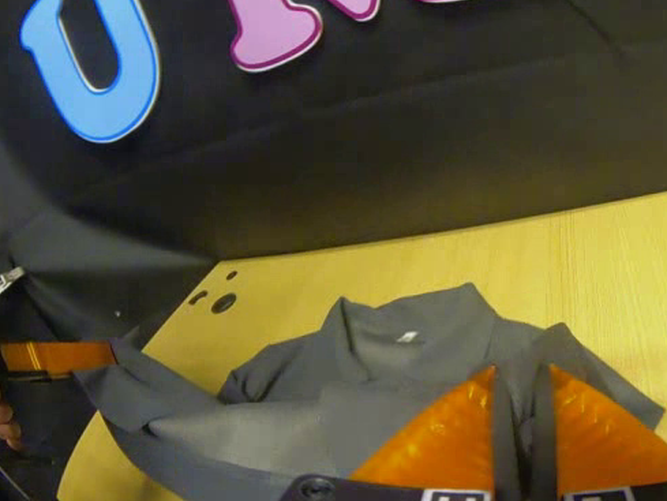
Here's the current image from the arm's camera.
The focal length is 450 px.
**What's the distance from my viewpoint to point x=302, y=70, in mm? A rough figure will do.**
436 millimeters.

**I need to know: is point x=242, y=269 over 1000 millimeters from the camera? Yes or no?**
No.

**How far off is point x=516, y=27 from whoever took this picture, in mm? A rough figure will do.**
320 millimeters.

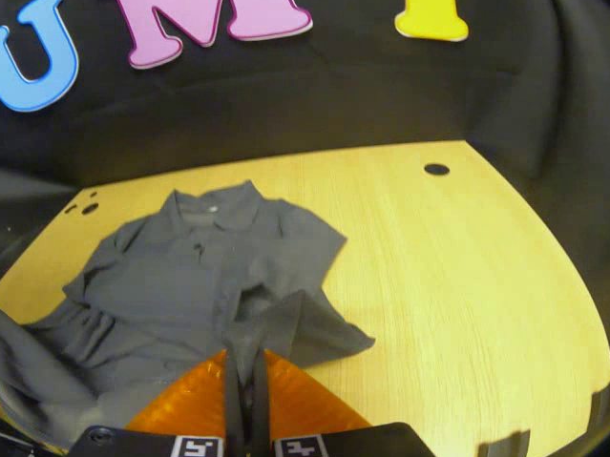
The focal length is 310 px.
**What's the distance from my viewpoint to point x=460, y=106, in mm? A rough figure will do.**
600 millimeters.

**I need to know: is point x=38, y=265 over 220 millimeters from the camera? Yes or no?**
Yes.

**How far off is point x=428, y=321 from whoever took this picture, in mm? A rough figure will do.**
324 millimeters.

